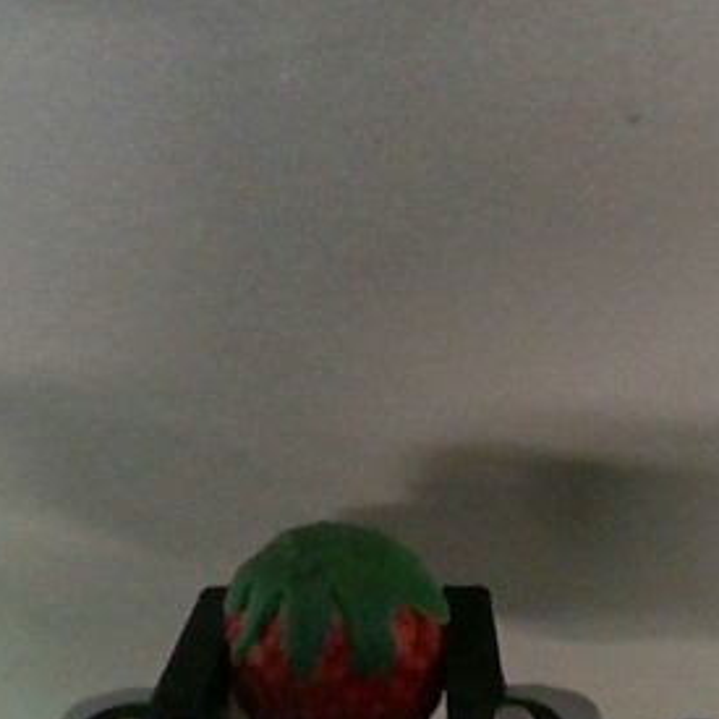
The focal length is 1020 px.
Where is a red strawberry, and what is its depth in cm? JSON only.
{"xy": [335, 678], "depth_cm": 13.3}
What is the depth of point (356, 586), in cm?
13.9
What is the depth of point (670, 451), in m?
0.146
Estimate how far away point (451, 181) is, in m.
0.137
